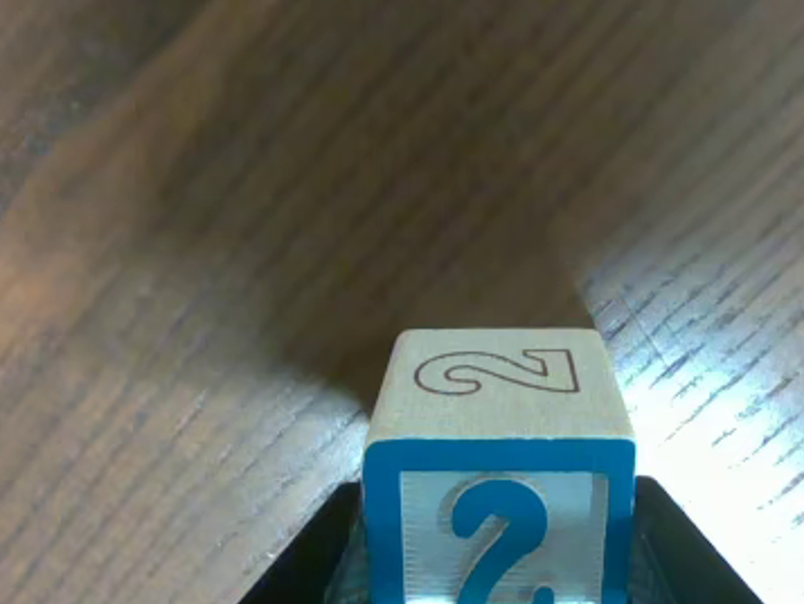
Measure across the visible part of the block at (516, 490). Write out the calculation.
Real span ≈ 2.8 cm
Opposite edges: (365, 490), (631, 490)
Apparent span = 631 - 365 = 266 px
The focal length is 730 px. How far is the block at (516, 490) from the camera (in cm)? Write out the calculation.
Distance = focal length × real span / apparent span = 730 × 2.8 / 266 = 7.7 cm
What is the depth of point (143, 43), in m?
0.095
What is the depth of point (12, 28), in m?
0.095
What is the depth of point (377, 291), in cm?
10.5
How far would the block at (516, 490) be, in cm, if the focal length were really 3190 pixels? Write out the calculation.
Distance = focal length × real span / apparent span = 3190 × 2.8 / 266 = 33.6 cm
